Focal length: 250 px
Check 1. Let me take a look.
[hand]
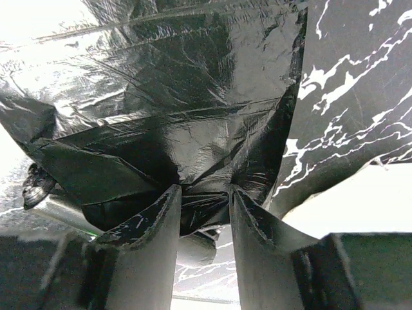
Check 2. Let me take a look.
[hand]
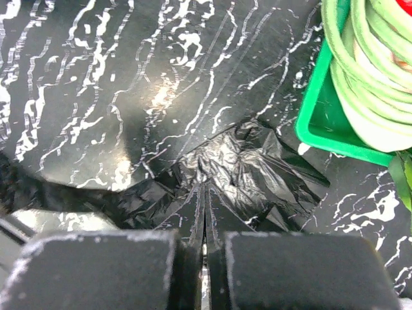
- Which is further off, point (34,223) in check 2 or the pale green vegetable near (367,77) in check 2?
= point (34,223) in check 2
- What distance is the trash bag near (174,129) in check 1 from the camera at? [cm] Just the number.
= 11.8
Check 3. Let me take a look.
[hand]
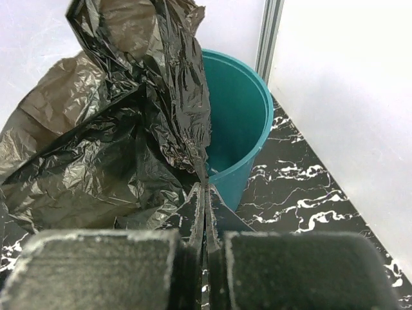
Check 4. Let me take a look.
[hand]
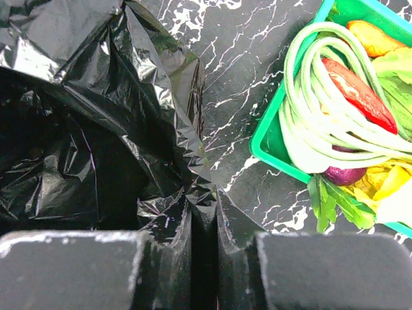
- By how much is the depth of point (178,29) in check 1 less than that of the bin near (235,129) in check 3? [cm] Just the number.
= 36.6
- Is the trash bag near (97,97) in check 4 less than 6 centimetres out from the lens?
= no
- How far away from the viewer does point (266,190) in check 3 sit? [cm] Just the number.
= 55.4
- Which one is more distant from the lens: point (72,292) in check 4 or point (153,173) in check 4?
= point (153,173) in check 4
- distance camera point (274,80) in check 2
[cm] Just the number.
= 30.2
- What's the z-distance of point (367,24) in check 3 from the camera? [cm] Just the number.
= 37.7
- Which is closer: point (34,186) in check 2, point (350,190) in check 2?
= point (34,186) in check 2
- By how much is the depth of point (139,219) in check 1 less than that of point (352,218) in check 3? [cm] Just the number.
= 42.3
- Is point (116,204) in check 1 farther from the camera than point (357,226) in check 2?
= no
